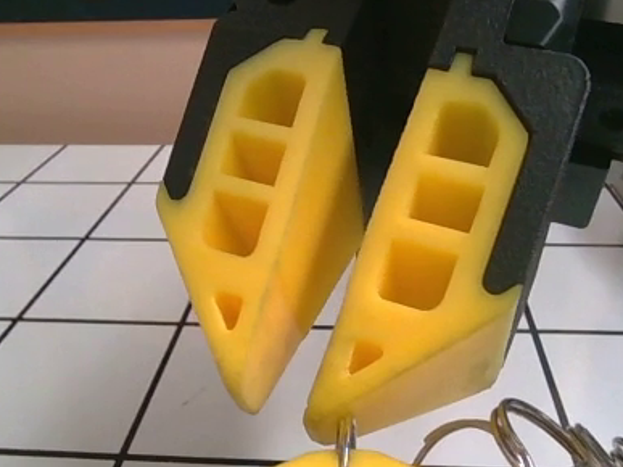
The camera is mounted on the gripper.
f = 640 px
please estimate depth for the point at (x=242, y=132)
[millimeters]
114mm
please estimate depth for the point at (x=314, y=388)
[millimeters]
99mm
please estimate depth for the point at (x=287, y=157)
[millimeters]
110mm
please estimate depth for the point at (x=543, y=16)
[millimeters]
105mm
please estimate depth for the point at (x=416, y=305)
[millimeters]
110mm
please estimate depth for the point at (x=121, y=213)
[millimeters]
505mm
